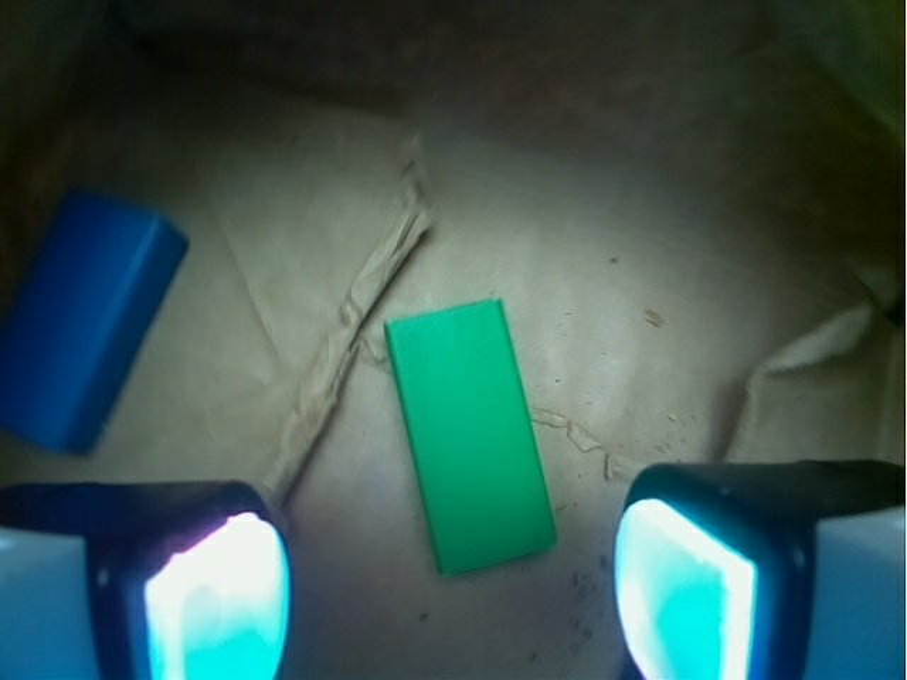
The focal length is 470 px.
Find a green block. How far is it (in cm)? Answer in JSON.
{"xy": [486, 502], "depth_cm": 11.0}
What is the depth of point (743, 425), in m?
0.116
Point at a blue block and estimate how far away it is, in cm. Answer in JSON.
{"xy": [87, 303], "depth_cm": 11.1}
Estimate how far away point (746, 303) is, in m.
0.134
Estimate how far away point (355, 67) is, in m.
0.130
